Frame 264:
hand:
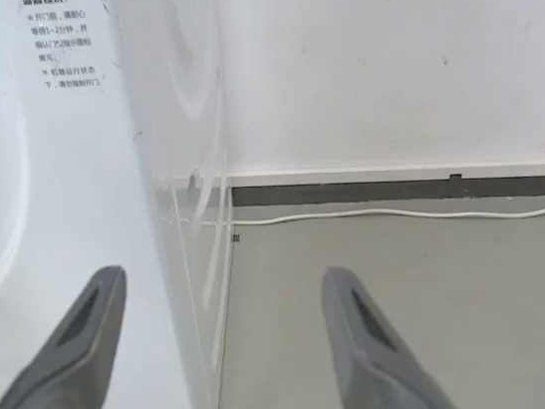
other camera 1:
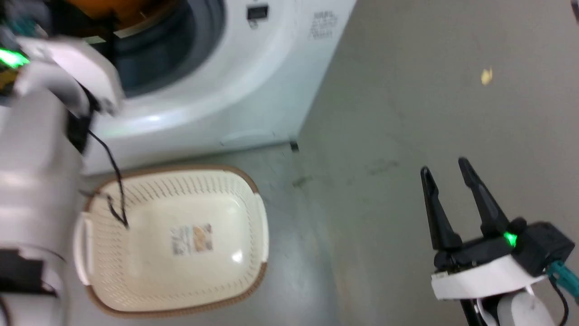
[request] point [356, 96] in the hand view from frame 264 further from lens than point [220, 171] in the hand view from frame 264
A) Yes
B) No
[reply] A)
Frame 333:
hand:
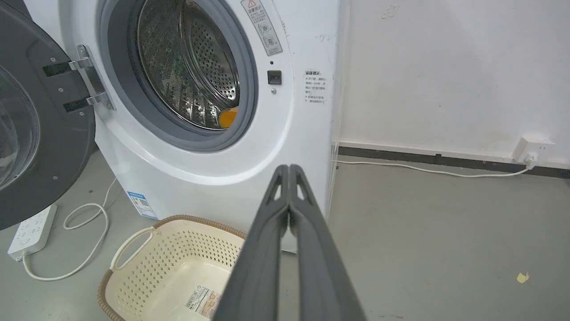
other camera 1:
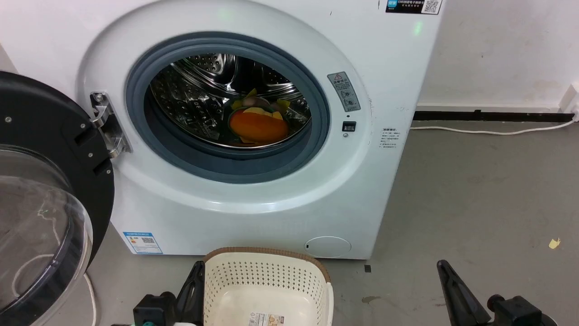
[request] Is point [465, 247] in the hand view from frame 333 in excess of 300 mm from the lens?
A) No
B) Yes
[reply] B)
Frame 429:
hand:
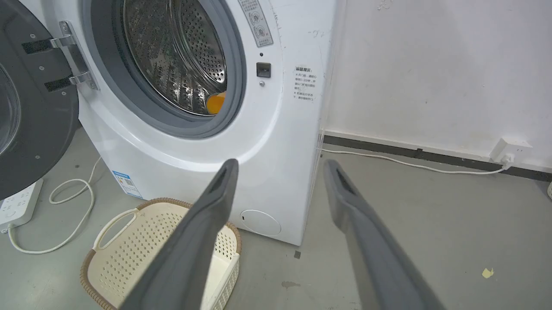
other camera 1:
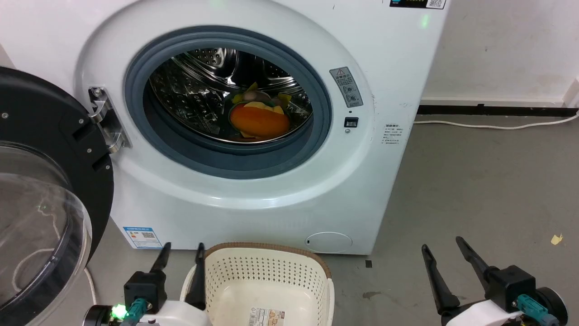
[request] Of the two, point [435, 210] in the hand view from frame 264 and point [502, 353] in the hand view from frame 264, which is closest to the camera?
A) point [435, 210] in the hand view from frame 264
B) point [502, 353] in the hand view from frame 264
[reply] B)
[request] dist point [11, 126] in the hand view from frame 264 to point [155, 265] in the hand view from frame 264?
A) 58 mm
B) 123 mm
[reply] B)
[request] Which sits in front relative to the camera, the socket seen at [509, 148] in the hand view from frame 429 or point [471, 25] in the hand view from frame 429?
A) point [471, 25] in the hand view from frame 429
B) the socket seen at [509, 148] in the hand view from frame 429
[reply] A)
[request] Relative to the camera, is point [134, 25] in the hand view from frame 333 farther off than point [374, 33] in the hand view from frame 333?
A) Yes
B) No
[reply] B)
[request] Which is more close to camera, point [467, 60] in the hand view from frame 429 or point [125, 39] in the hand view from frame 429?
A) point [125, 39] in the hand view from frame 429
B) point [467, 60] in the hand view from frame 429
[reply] A)
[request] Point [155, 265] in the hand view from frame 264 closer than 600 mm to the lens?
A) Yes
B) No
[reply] A)
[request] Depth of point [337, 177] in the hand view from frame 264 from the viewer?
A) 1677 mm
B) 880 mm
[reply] B)
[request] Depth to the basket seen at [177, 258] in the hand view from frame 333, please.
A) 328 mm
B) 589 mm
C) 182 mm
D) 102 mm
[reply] B)
